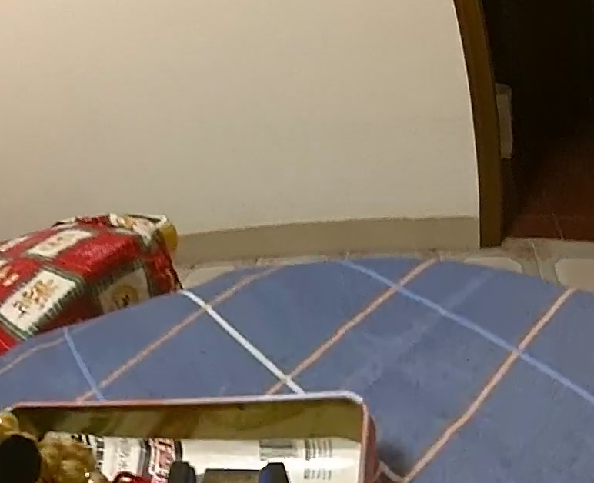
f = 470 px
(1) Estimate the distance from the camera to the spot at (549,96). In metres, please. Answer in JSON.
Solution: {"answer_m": 2.40}
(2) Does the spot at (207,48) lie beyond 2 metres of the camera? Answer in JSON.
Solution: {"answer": false}
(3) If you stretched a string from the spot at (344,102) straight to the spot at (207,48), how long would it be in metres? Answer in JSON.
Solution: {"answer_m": 0.40}
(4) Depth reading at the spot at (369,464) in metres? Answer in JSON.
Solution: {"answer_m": 0.15}
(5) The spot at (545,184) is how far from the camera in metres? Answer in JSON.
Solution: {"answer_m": 1.68}
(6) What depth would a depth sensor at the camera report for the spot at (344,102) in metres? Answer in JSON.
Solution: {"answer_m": 1.24}
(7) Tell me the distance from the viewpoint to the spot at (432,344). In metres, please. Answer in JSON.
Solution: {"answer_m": 0.24}
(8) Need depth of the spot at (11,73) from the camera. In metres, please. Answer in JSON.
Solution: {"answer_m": 1.34}
